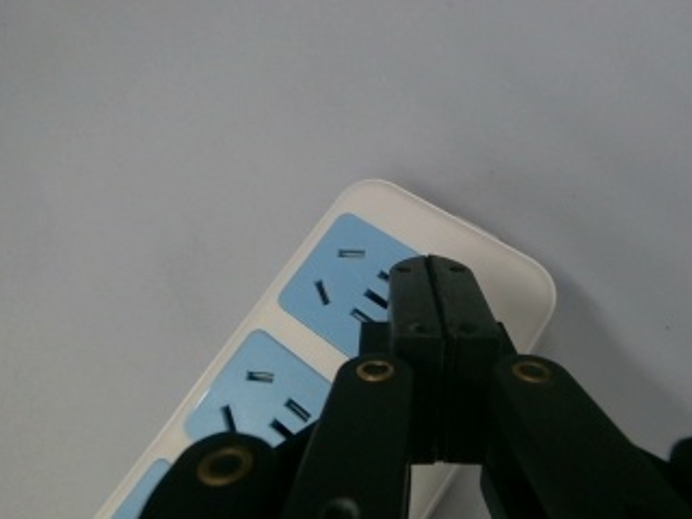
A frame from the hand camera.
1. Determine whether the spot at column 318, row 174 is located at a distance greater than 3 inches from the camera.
Yes
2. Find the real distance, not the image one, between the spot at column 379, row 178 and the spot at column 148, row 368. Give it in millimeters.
109 millimeters
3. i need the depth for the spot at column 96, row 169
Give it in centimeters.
21.8 centimeters
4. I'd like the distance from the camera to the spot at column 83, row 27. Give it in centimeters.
26.1 centimeters
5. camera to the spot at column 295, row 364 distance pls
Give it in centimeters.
12.8 centimeters
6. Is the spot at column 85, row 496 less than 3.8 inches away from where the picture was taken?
No
